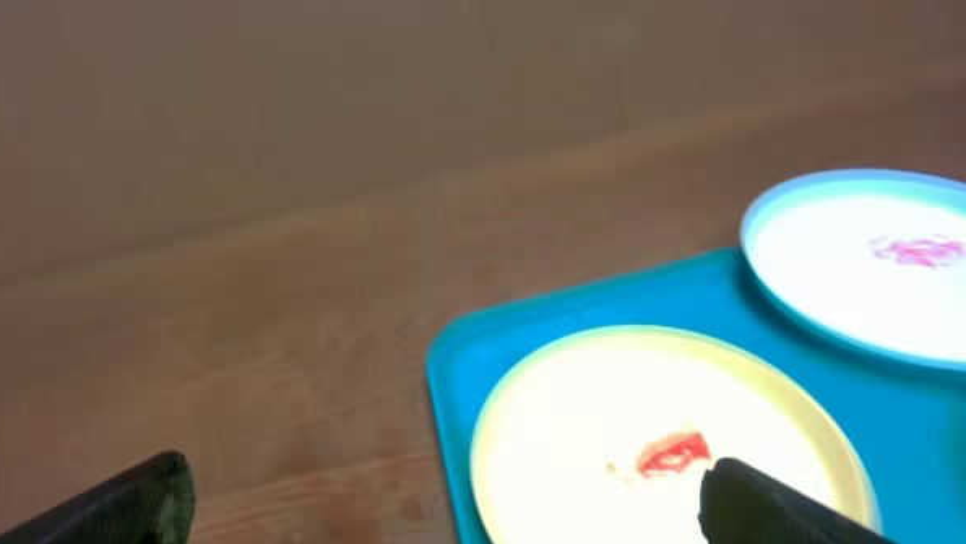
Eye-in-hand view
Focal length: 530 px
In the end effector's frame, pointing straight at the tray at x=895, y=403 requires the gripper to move down.
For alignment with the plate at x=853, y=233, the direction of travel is right.
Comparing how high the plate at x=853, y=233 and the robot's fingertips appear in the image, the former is higher.
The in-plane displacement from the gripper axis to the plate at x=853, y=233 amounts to 29.7 cm to the right and 5.7 cm down.
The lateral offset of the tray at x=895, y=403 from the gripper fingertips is 24.9 cm to the right.
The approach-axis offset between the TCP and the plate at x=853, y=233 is 29.5 cm.
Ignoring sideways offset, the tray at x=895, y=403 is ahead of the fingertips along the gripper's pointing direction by 16.4 cm.
